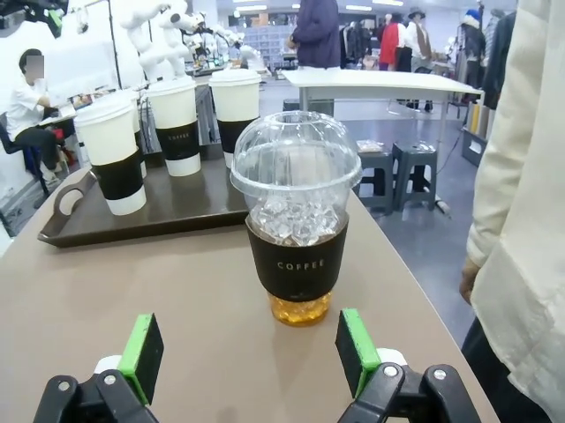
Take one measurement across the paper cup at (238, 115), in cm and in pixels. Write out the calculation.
Physical span ≈ 6.9 cm
Edge pixels: (218, 120), (258, 112)
Span in pixels = sqrt((258 - 218)^2 + (120 - 112)^2) = 41 px
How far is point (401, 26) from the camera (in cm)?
447.8
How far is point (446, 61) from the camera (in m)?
4.367
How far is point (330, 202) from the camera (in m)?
0.204
